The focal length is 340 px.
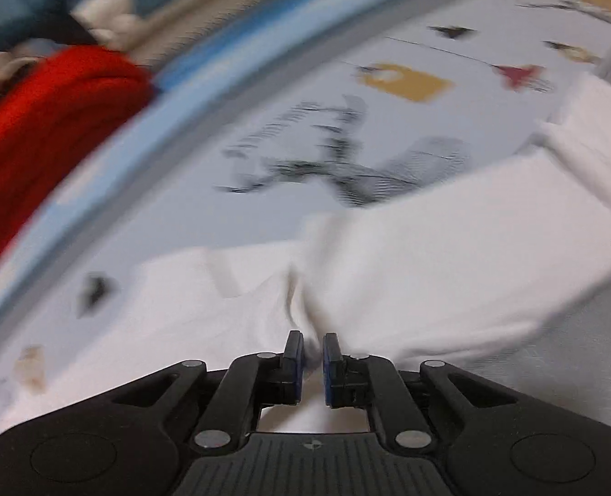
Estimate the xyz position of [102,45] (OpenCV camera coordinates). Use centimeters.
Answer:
(-49.6, -49.8, 61.6)

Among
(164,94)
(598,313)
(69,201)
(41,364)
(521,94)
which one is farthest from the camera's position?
(164,94)

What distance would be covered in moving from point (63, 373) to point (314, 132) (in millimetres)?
408

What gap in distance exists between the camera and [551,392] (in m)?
0.15

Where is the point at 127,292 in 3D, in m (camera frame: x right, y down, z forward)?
(-0.196, 0.047, 0.338)

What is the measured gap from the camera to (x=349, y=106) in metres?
0.38

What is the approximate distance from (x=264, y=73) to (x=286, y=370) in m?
0.54

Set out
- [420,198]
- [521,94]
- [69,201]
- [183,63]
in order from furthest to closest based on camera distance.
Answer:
[183,63]
[69,201]
[521,94]
[420,198]

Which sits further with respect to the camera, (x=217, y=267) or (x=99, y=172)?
(x=99, y=172)

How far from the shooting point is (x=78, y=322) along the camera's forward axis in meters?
0.35

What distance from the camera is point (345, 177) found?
0.31 meters

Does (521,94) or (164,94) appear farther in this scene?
(164,94)

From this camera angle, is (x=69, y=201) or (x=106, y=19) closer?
(x=69, y=201)

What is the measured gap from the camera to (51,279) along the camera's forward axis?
0.43 m

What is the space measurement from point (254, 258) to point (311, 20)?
533mm

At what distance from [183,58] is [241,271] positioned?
2.604 ft

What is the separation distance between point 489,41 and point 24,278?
2.812ft

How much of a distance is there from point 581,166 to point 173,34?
1190 millimetres

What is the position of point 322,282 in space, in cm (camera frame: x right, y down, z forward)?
(1.2, 2.5, 24.5)

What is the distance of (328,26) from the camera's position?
53.4cm

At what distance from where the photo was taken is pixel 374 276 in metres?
0.23

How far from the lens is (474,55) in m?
0.36

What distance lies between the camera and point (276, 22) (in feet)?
2.27
